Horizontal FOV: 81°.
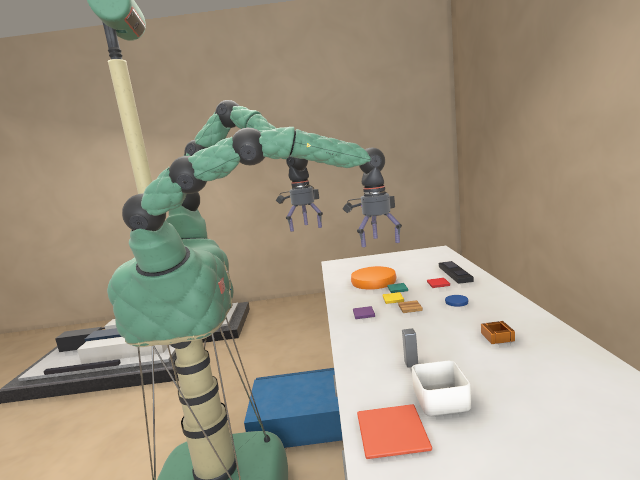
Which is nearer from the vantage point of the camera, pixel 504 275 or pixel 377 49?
pixel 504 275

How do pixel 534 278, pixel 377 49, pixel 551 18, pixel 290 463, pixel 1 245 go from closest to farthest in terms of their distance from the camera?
pixel 290 463, pixel 551 18, pixel 534 278, pixel 377 49, pixel 1 245

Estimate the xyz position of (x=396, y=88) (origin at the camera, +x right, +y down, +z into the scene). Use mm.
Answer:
(703, -1392, 3435)

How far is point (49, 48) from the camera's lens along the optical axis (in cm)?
327.7

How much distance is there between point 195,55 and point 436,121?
2271 mm

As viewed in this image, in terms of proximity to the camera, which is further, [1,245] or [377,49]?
[1,245]

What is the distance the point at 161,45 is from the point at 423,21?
2.328 meters

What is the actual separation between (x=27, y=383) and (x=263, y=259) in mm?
2030

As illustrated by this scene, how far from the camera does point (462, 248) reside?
3759 millimetres

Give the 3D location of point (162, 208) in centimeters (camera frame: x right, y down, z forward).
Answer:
(-44.0, -8.8, 104.3)

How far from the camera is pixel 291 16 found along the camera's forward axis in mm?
3278

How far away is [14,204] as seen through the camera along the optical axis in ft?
11.683

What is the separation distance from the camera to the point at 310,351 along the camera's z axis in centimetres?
271.5

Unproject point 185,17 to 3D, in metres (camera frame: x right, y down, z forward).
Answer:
(-1.171, -1.938, 3.255)

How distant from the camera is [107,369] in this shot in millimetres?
2617

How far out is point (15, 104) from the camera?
3.368m

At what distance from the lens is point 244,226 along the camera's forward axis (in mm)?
3673

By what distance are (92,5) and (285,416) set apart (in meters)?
1.755

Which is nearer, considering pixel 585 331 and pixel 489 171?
pixel 585 331

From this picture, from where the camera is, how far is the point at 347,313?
1.056m

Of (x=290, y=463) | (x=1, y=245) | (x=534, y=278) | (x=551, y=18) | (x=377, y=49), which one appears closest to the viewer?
(x=290, y=463)

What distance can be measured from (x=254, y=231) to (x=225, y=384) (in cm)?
161.6

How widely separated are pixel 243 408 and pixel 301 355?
60.9 centimetres
